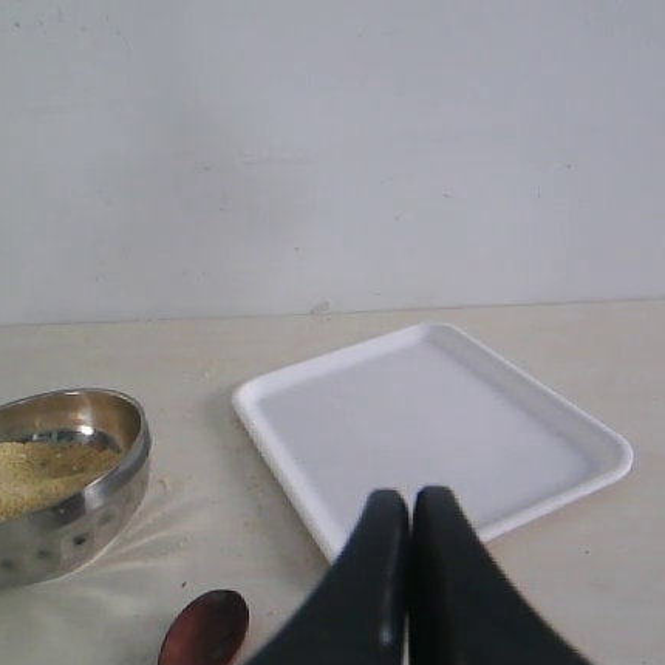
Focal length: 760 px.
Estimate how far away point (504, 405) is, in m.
0.543
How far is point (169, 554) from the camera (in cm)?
44.1
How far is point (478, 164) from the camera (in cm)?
63.3
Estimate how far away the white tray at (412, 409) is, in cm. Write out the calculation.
Physical span ≈ 19.7 cm
Edges: (284, 487), (558, 396)
Span in pixels = sqrt((558 - 284)^2 + (487 - 396)^2) = 289 px
Depth = focal length * physical span / span in pixels = 760 * 19.7 / 289 = 51.8 cm
